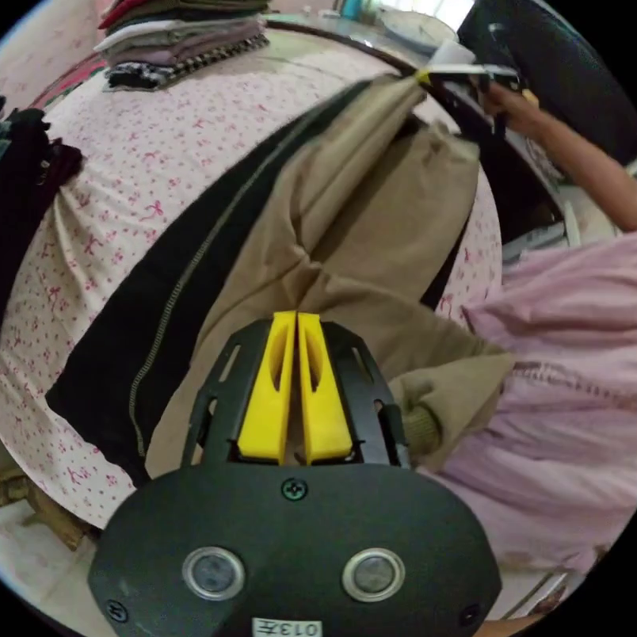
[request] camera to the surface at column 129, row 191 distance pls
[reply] It's 9.9 inches away.
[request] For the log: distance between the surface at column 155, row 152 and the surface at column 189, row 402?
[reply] Straight line: 17.2 inches.
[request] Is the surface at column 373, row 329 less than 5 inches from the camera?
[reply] No.
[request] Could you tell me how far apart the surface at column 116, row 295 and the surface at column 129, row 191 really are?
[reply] They're about 8.1 inches apart.
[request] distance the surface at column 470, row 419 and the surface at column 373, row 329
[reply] 5.8 inches
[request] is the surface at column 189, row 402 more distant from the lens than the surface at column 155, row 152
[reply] No.
